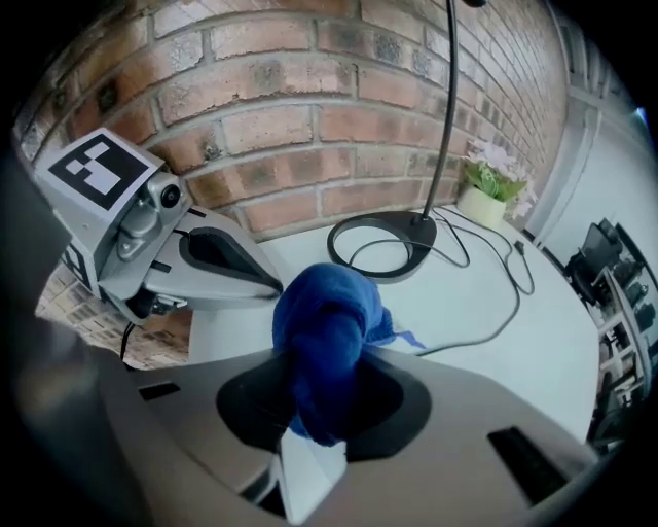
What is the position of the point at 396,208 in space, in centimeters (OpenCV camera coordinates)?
(15.1, -11.7, 31.1)

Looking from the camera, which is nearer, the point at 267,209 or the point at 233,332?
the point at 233,332

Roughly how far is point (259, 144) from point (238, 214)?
10.4cm

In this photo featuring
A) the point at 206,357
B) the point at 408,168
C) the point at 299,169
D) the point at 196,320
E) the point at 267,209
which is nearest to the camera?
the point at 206,357

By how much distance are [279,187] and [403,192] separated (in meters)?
0.247

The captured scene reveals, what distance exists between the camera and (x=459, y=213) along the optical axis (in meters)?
0.326

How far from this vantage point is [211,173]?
6.12 inches

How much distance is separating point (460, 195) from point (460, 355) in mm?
435

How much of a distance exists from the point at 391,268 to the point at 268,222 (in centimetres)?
19.9

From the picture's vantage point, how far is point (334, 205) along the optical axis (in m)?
0.258

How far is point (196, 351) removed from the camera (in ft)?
0.415

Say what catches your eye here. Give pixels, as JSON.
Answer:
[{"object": "cloth", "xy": [326, 329]}]

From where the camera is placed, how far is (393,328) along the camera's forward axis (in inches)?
5.81

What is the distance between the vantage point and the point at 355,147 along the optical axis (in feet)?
0.653

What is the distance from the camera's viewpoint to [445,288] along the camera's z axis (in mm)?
177

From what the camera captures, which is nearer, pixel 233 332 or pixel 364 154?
pixel 233 332

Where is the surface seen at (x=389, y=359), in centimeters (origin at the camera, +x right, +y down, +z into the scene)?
(3.5, 5.4, 7.5)

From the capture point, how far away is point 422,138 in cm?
21.2
